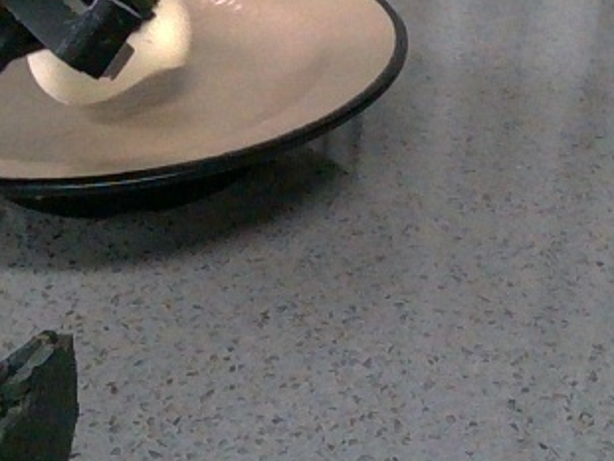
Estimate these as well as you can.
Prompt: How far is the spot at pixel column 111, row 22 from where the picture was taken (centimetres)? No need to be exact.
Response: 22

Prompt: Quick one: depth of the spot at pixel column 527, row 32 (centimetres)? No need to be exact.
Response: 43

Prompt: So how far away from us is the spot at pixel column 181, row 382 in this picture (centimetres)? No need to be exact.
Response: 21

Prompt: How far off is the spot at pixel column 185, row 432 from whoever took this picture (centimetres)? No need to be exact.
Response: 20

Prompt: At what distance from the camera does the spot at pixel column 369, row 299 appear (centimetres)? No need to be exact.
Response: 24

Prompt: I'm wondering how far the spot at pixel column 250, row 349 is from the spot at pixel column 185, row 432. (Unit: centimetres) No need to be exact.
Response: 3

